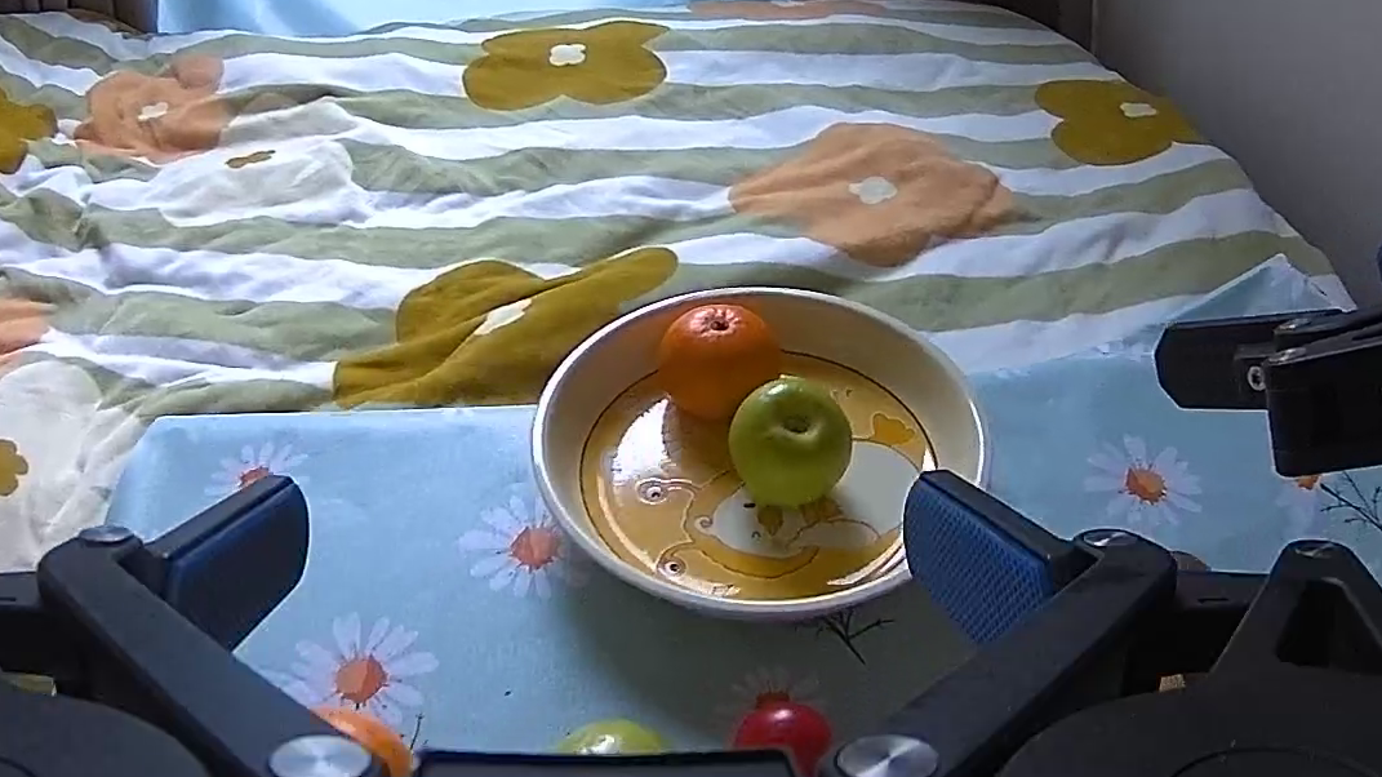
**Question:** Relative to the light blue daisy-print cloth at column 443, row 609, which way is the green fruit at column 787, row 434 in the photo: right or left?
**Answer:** Right

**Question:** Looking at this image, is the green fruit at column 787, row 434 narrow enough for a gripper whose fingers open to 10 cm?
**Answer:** Yes

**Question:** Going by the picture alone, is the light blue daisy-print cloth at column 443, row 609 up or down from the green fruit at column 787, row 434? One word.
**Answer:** Down

